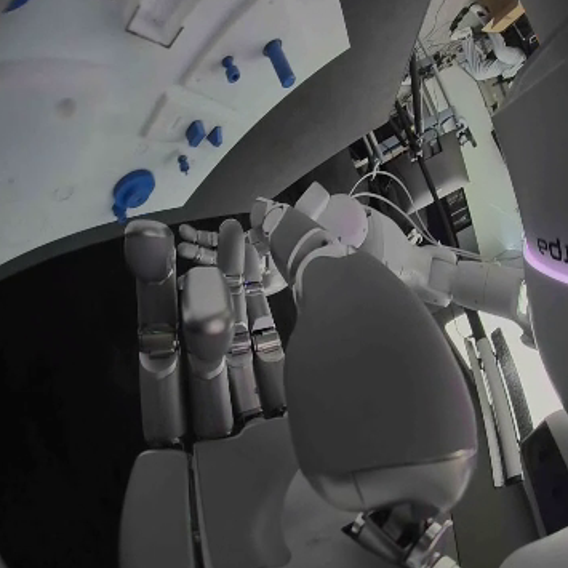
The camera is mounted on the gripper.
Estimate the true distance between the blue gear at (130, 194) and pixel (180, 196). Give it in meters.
0.135 m
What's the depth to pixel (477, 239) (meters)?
2.284 m
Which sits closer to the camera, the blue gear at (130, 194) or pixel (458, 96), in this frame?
the blue gear at (130, 194)
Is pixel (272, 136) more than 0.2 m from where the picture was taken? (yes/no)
yes
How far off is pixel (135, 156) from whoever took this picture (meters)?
0.208 m
